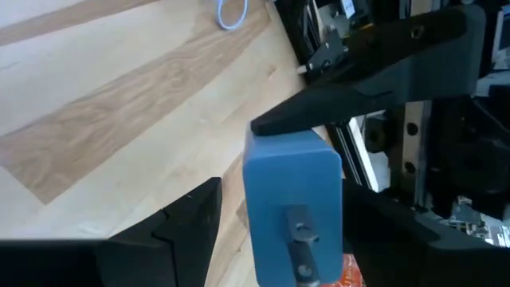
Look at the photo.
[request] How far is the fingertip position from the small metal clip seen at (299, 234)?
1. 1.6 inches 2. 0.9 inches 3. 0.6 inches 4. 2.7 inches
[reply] 1
